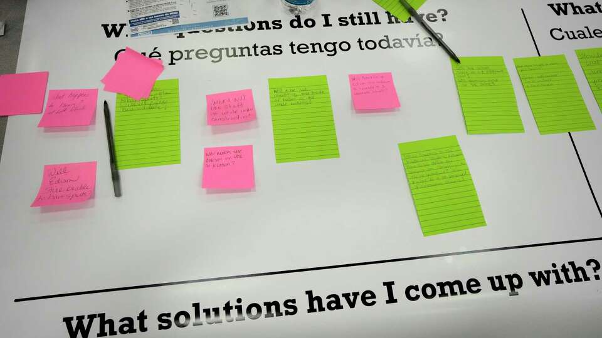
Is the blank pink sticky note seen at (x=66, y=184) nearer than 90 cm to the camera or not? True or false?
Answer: true
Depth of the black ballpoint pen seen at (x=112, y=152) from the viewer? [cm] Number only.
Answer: 57.4
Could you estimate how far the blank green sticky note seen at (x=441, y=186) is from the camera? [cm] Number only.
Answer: 58.6
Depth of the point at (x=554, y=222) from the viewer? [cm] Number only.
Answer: 57.7
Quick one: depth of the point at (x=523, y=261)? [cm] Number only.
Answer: 55.6
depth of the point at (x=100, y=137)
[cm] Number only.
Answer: 59.0
